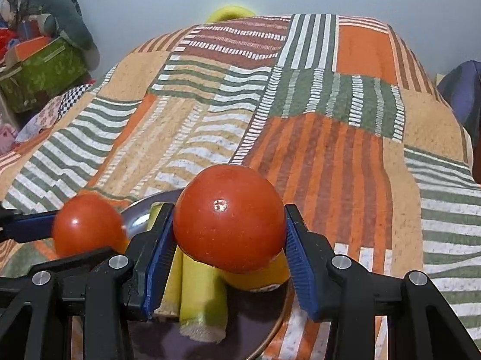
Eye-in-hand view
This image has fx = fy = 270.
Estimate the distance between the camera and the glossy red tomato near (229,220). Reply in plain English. 0.087 m from the camera.
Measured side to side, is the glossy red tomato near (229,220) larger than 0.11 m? No
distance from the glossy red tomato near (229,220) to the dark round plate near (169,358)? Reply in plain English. Estimated: 0.157 m.
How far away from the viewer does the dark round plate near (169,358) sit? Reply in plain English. It's roughly 0.152 m from the lens.
